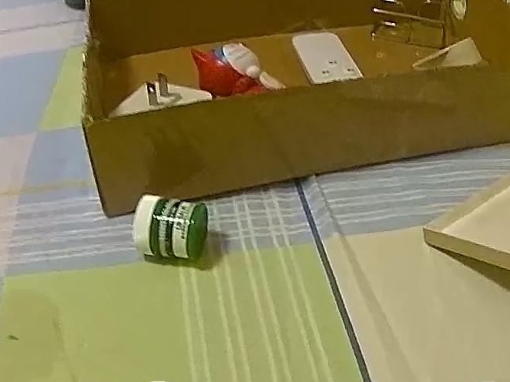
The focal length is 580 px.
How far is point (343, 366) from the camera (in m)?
0.255
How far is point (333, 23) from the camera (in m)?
0.500
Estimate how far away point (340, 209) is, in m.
0.328
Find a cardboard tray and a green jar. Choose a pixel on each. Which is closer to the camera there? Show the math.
Cardboard tray: pixel (341, 134), depth ~ 33.1 cm
Green jar: pixel (172, 230), depth ~ 27.8 cm
Comparison: 27.8 < 33.1
Closer: green jar
